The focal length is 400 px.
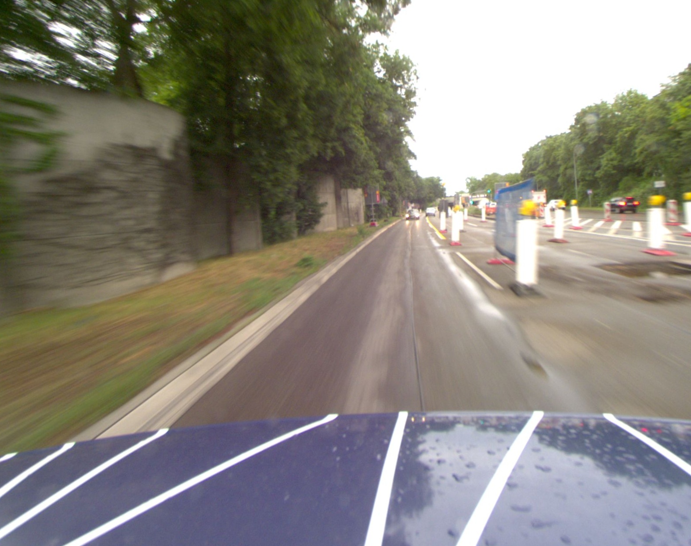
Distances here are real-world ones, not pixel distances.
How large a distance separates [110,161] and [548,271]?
10132 millimetres

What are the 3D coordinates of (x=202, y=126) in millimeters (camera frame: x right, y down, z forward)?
(-4649, -4904, 13563)

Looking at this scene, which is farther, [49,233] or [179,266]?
[179,266]

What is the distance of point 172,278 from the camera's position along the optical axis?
10523mm

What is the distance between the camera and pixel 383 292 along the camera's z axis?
8126 mm

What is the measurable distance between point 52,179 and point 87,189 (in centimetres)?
56

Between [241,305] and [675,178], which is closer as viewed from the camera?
[241,305]

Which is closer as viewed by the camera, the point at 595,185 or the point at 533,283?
the point at 533,283

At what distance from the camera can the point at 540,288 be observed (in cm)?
749

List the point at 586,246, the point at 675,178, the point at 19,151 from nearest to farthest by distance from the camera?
the point at 19,151 → the point at 586,246 → the point at 675,178

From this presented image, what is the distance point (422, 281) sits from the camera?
8962 mm

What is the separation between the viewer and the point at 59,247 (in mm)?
8677

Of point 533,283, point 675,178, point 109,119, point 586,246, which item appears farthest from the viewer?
point 675,178

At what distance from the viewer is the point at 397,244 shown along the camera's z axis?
18117 millimetres

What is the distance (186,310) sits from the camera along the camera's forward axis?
705 centimetres

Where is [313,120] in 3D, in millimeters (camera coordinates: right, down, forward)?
(-1274, -6490, 16623)

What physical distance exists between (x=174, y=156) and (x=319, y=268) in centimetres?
463

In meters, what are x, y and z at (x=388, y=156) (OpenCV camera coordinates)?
(5.10, -13.41, 44.38)

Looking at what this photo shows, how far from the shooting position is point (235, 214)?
52.7 feet

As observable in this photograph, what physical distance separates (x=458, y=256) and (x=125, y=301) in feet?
29.8

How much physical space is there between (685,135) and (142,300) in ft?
129

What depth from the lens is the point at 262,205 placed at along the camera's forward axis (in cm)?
1749

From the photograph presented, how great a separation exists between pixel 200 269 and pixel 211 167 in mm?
5797
